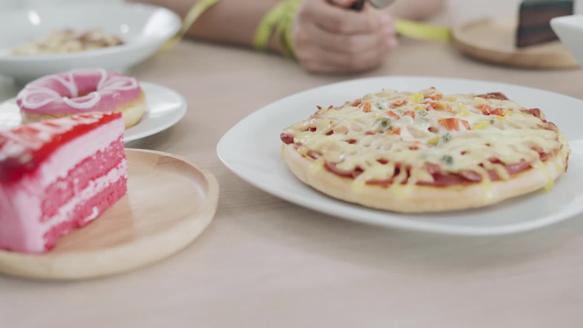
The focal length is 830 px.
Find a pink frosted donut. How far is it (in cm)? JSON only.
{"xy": [81, 95], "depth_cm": 63.7}
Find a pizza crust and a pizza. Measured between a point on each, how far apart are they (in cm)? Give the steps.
Pizza crust: pixel (421, 192), depth ≈ 46.8 cm
Pizza: pixel (427, 151), depth ≈ 49.1 cm
Difference in the image plane ≈ 2.5 cm
Depth difference = 49.1 - 46.8 = 2.3 cm
Total distance = sqrt(difference in the image plane^2 + depth difference^2) = sqrt(2.5^2 + 2.3^2) = 3.4 cm
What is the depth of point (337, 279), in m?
0.45
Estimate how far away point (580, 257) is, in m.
0.46
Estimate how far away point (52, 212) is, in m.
0.46
